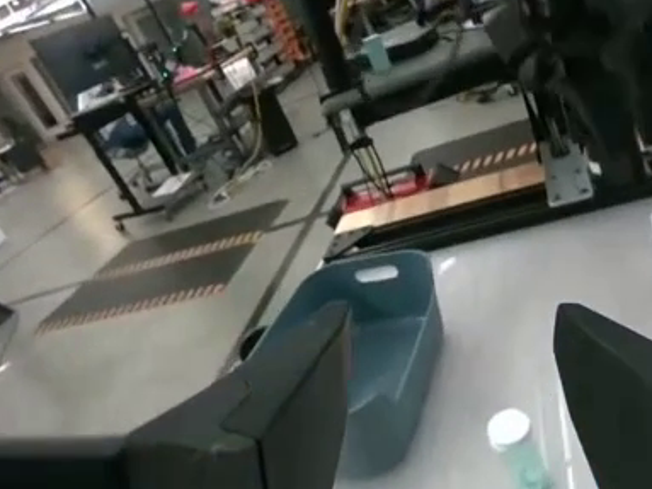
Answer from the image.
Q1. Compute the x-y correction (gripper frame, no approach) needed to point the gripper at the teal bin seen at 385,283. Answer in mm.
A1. 32 mm to the left; 184 mm down

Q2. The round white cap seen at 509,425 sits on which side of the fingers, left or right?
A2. right

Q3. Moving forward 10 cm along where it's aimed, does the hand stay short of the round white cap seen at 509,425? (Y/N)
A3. Y

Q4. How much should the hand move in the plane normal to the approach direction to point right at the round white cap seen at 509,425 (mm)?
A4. 52 mm to the right; 170 mm down

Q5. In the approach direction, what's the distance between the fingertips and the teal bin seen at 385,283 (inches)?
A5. 15.8 in

